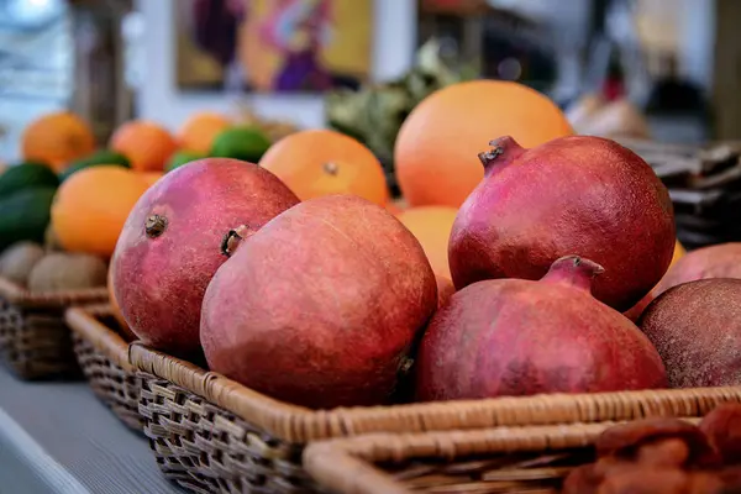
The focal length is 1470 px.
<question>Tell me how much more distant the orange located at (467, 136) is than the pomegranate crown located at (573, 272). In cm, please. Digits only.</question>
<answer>21.2</answer>
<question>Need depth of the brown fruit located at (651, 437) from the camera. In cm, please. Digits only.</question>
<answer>53.1</answer>
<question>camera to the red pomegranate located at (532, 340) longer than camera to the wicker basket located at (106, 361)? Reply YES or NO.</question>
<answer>NO</answer>
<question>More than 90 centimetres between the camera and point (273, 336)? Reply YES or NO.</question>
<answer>NO</answer>
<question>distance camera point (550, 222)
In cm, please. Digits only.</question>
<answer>62.2</answer>
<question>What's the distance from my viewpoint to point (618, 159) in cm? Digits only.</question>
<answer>63.6</answer>
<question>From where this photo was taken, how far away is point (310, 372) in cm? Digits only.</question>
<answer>57.5</answer>
